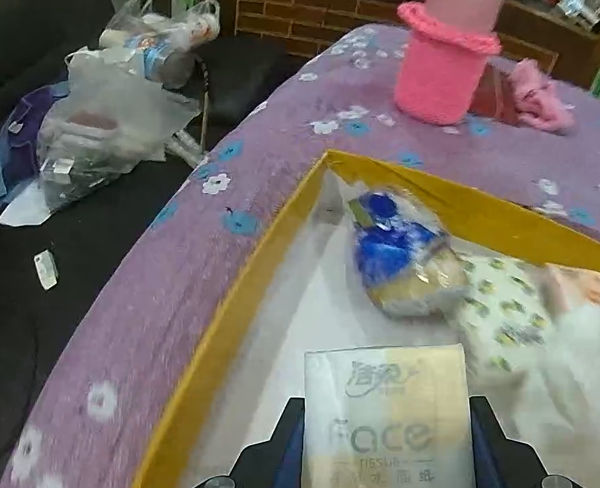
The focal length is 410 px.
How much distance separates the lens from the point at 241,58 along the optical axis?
1.068 m

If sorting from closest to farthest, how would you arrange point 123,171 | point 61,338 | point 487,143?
point 487,143, point 61,338, point 123,171

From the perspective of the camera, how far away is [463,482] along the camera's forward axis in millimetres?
86

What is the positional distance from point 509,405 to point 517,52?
3.708ft

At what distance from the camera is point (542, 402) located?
15.2 cm

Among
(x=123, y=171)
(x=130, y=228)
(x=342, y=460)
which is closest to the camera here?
(x=342, y=460)

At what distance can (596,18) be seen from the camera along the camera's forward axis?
2.745 feet

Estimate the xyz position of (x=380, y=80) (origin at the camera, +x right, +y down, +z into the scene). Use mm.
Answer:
(83, -186, 442)

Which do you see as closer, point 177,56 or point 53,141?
point 53,141

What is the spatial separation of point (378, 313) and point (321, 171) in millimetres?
95

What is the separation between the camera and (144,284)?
0.221m

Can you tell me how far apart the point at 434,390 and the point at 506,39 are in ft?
3.807

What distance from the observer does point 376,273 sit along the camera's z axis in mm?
204

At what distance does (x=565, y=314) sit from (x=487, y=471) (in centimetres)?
12.7

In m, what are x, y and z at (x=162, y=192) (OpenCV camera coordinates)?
(-0.270, -0.105, 0.782)

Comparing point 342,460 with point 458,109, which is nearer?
point 342,460

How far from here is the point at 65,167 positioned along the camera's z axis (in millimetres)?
733

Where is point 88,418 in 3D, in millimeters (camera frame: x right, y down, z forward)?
(-101, 73, 162)

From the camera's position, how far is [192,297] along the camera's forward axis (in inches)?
8.42

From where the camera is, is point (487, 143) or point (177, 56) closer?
point (487, 143)

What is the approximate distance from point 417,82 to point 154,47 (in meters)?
0.764

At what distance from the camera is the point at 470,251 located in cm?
24.9

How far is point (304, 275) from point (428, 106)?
243 mm
